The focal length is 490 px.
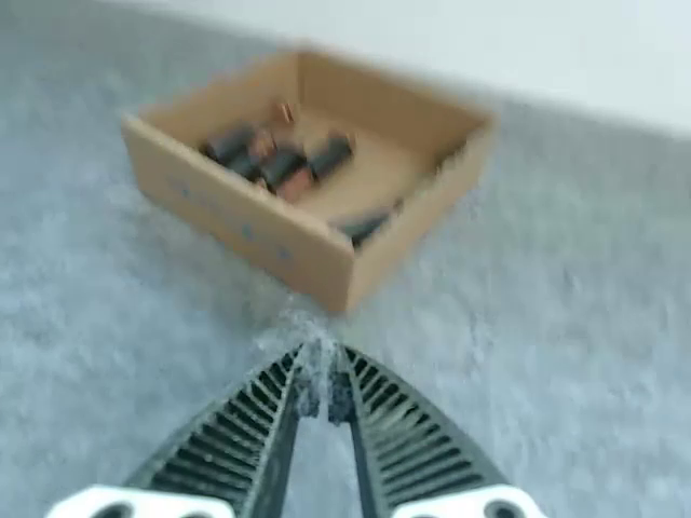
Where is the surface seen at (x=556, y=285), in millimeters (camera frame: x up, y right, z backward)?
(-14, 106, -262)

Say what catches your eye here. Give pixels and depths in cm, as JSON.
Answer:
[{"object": "box", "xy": [249, 231], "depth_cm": 23.8}]

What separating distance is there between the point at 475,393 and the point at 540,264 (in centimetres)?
9.5

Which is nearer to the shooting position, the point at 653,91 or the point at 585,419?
the point at 585,419

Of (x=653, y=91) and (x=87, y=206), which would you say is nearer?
(x=87, y=206)

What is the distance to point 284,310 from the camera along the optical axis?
23.7 cm

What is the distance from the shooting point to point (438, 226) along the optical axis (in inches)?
11.36

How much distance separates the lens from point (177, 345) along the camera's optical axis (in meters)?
0.219

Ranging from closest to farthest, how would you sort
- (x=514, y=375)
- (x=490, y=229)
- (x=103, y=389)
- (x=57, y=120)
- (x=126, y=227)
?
1. (x=103, y=389)
2. (x=514, y=375)
3. (x=126, y=227)
4. (x=490, y=229)
5. (x=57, y=120)

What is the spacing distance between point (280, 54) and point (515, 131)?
182 millimetres

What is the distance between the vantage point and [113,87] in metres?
0.372

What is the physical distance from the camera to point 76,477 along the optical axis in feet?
0.581

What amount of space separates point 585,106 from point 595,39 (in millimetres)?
54

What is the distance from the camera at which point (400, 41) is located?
42.7 centimetres

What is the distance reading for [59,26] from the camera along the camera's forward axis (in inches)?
17.35

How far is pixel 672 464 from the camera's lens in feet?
0.652

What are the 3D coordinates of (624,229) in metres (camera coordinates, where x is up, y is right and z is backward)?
(0.018, 0.163, -0.300)

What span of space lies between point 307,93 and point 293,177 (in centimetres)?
9.8
